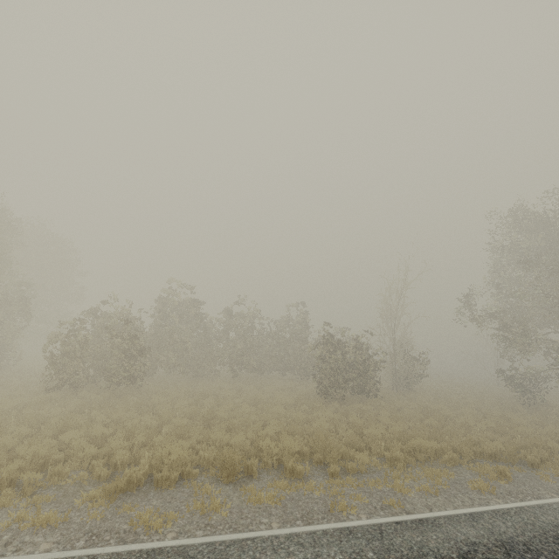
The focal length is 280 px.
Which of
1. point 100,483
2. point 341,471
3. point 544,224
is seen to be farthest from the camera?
point 544,224

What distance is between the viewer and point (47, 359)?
14.6 metres

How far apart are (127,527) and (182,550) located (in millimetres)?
1484

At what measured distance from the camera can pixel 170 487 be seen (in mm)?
6730

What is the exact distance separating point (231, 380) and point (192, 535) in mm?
17318

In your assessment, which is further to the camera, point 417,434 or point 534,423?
point 534,423

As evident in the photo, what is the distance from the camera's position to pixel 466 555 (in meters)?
4.84

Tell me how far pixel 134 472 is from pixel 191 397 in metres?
9.10

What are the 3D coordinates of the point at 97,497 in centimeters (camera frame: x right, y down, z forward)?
(-395, 473, 606)

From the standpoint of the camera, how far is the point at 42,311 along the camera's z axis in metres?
31.8

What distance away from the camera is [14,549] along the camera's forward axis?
4.54 metres

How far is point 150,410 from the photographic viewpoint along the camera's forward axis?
521 inches

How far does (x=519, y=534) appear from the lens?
553 cm

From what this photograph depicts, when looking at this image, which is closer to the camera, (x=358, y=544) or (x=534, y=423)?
(x=358, y=544)

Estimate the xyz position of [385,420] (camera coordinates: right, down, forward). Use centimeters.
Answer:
(485, 645, 1277)

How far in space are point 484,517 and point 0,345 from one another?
25.4 m

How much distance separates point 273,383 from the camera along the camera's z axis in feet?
71.7

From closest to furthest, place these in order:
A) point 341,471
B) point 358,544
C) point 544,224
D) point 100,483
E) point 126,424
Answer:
point 358,544, point 100,483, point 341,471, point 126,424, point 544,224

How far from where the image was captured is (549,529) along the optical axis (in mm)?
5770

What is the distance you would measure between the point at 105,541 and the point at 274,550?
2.94 m

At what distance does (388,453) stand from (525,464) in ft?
17.1

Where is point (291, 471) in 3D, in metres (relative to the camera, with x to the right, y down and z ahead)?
(0.33, 5.29, 7.72)
